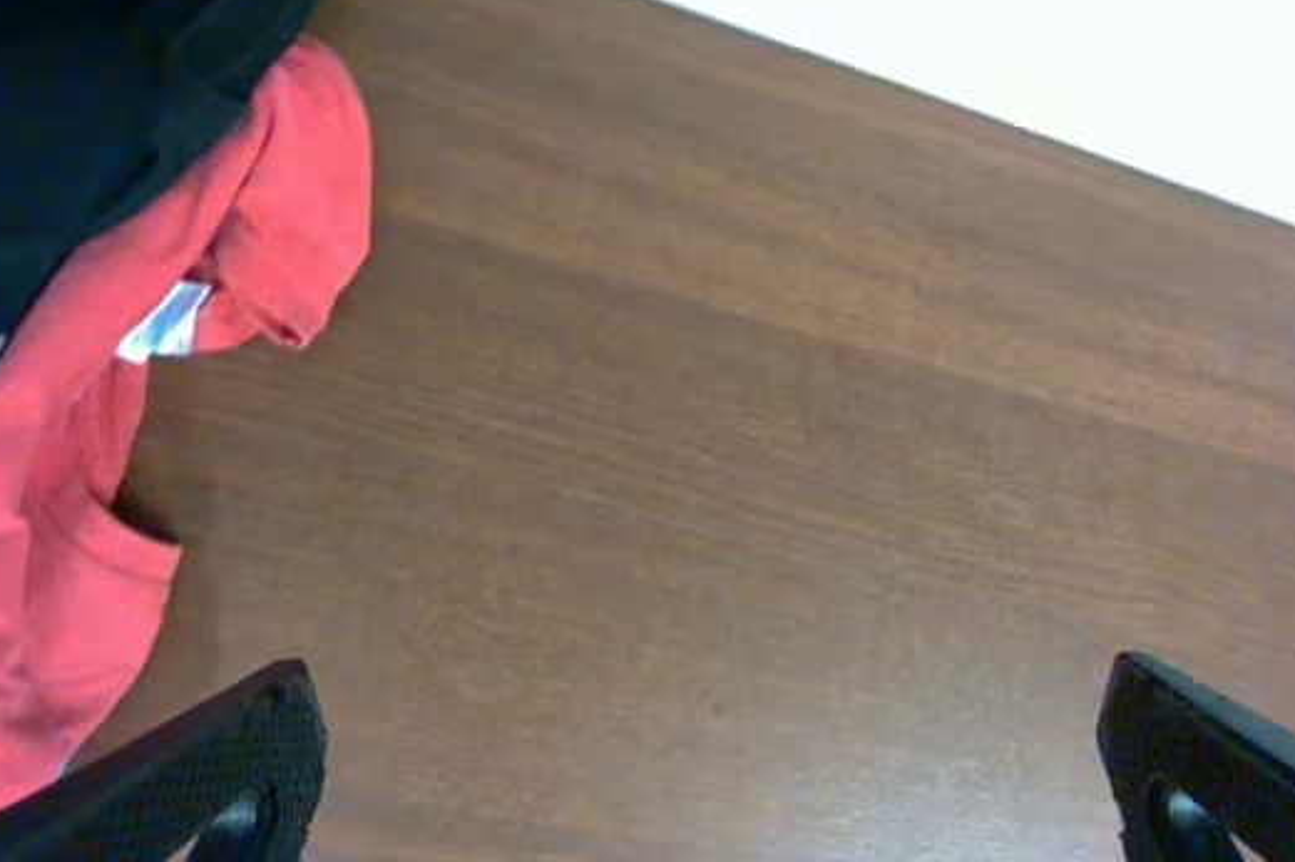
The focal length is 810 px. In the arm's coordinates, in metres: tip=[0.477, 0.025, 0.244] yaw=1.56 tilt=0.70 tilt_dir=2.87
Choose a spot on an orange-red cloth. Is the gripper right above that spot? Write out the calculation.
Orange-red cloth: pixel (45, 580)
Going straight down, the gripper lands at: (585, 624)
Offset right in the image ~ -0.182 m
Offset up in the image ~ 0.015 m
Image right, in the arm's axes = (cos(yaw), sin(yaw)) = (cos(1.56), sin(1.56)) = (0.011, 1.000)
Image up, in the arm's axes = (-sin(yaw), cos(yaw)) = (-1.000, 0.011)
Move = offset right * image right + offset up * image up = -0.182 * (0.011, 1.000) + 0.015 * (-1.000, 0.011) = (-0.017, -0.182) m
Target = tip + move = (0.477, 0.025) + (-0.017, -0.182) = (0.460, -0.157) m
Length of the move = sqrt((-0.017)**2 + (-0.182)**2) = 0.183 m
Lined up (within 0.02 m)? 0.183 >= 0.02, so no
